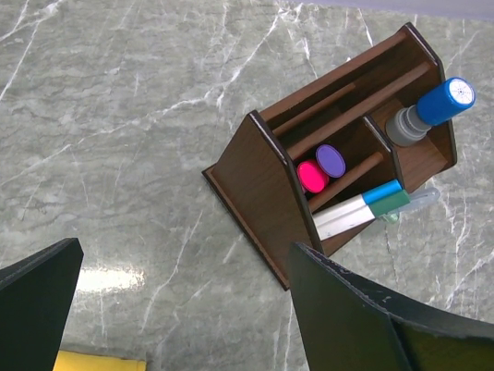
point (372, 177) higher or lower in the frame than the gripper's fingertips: higher
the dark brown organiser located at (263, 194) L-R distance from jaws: right: 6cm
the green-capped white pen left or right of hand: right
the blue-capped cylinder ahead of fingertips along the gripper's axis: 16cm
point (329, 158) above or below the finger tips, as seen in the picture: above
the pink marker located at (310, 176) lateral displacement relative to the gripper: right: 9cm
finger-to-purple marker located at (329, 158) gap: 16cm
